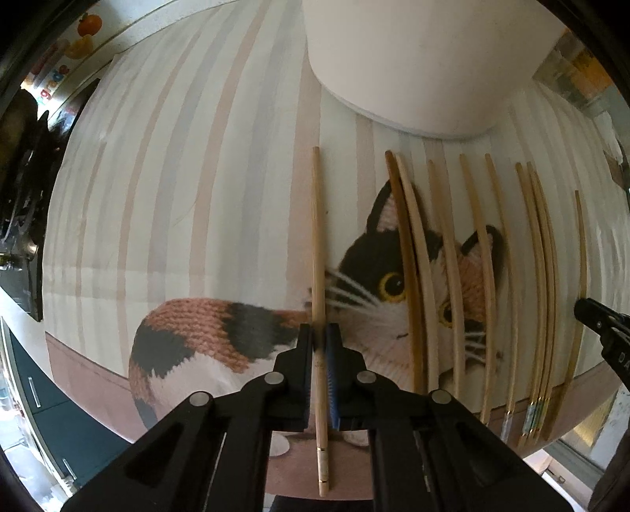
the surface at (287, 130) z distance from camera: 13.7 centimeters
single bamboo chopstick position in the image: (317, 245)
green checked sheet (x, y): no green checked sheet in view
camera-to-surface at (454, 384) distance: 11.8 centimeters
